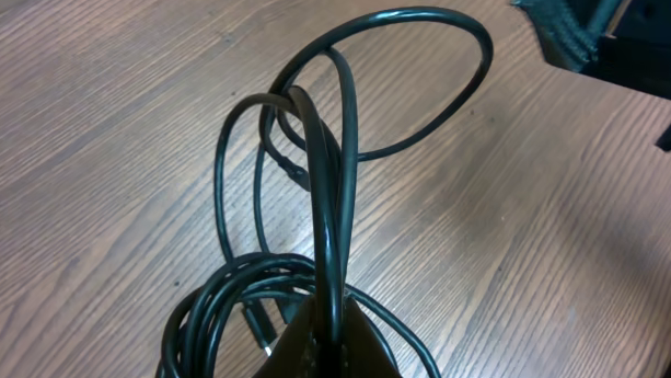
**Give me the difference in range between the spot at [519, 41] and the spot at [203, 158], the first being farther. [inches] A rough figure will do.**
4 inches

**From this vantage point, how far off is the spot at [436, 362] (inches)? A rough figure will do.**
13 inches

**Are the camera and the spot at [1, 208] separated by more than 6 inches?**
yep

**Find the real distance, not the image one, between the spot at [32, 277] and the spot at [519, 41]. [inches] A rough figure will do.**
23 inches

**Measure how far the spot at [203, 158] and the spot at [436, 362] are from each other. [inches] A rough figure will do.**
12 inches

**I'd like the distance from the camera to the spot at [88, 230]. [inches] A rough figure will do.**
13 inches

